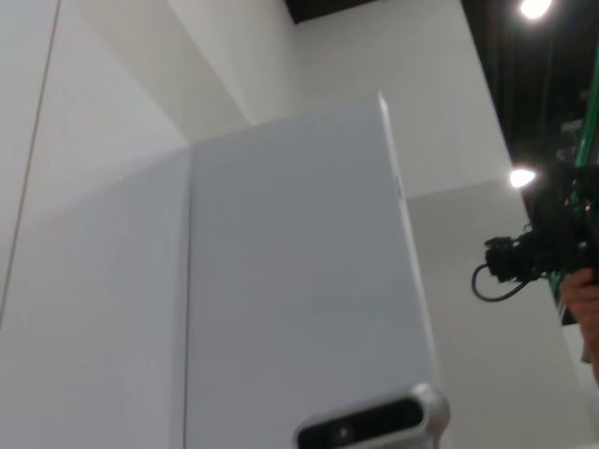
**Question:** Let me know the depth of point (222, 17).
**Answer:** 1.577 m

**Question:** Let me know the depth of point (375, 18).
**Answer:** 2.516 m

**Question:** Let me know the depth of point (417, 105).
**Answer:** 2.215 m

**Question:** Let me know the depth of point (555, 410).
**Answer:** 1.552 m

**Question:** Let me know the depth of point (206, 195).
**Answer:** 1.032 m

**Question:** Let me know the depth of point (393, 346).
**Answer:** 0.788 m

